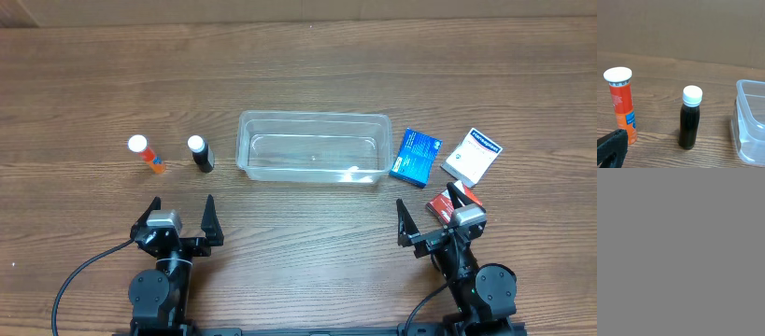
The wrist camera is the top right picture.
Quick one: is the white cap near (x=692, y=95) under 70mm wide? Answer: Yes.
